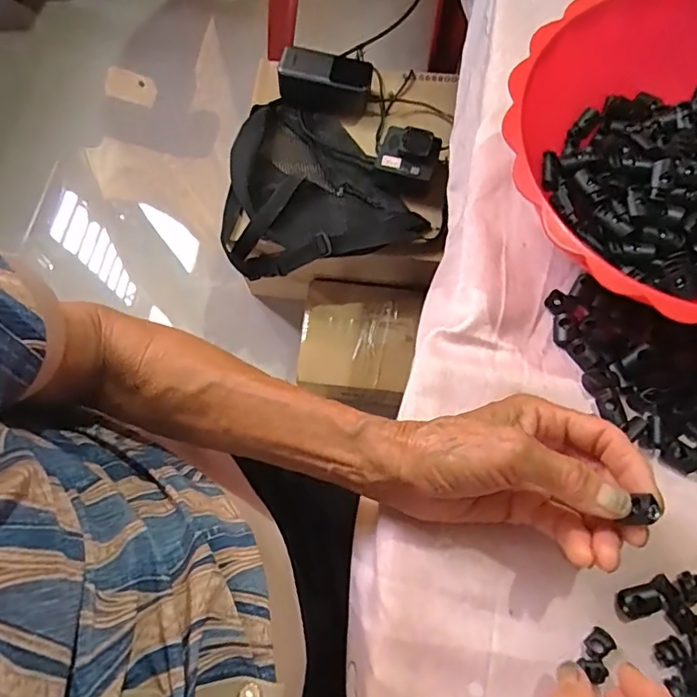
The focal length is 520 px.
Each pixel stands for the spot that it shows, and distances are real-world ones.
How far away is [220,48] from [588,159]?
1.24m

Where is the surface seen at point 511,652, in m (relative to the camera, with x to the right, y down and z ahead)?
(0.090, 0.168, 0.287)

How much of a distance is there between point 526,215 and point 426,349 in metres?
0.13

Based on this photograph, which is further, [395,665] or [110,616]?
[395,665]

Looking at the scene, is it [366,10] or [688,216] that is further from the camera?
[366,10]

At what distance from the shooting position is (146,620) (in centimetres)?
25.0

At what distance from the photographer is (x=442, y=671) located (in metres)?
0.28

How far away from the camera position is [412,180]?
0.74 meters

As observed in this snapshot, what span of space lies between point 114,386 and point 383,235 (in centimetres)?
46.0

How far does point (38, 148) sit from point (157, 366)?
150.9cm

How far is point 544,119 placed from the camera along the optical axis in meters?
0.37

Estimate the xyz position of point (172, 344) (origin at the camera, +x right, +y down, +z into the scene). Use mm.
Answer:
(-113, -2, 334)

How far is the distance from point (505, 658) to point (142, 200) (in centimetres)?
278.4

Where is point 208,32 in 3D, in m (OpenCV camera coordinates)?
(-0.342, -0.769, 1.262)

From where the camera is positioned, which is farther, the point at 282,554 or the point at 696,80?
the point at 696,80

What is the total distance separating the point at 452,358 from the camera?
34.3 centimetres

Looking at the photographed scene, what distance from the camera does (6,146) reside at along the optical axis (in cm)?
143.2

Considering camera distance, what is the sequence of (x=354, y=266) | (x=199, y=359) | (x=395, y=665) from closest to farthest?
(x=395, y=665) → (x=199, y=359) → (x=354, y=266)

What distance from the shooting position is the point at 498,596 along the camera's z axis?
295 millimetres

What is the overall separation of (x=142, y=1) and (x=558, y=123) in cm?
116.1

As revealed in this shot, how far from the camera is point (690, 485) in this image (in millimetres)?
317

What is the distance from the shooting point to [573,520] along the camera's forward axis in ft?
0.91

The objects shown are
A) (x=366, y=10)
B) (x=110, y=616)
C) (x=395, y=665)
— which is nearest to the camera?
(x=110, y=616)
